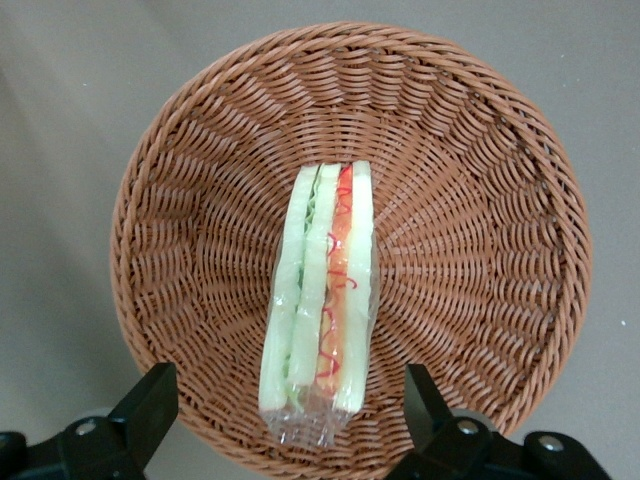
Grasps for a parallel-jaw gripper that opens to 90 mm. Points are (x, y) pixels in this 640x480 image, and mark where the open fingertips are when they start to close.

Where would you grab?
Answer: [[250, 326], [387, 331]]

